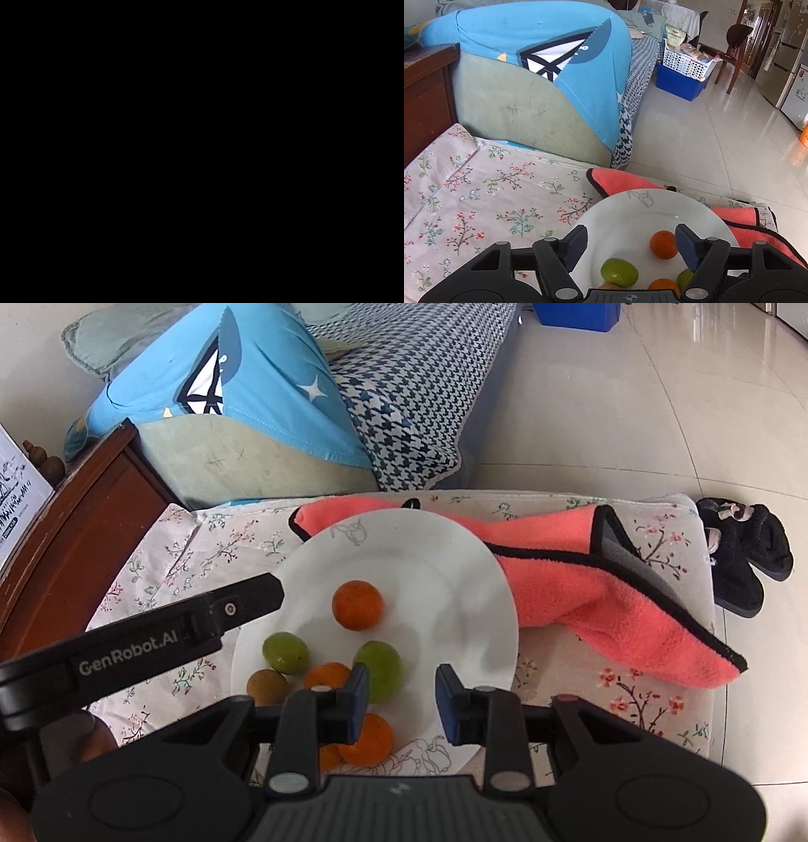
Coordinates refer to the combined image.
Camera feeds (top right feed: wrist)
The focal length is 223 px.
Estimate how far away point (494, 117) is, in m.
0.320
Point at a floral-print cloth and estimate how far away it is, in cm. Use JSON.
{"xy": [483, 196], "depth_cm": 25.1}
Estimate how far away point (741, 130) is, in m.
1.460
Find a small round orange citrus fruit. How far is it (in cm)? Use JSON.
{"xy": [663, 244], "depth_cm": 22.6}
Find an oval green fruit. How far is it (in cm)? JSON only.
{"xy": [619, 272], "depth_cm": 19.1}
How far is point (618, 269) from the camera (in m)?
0.193
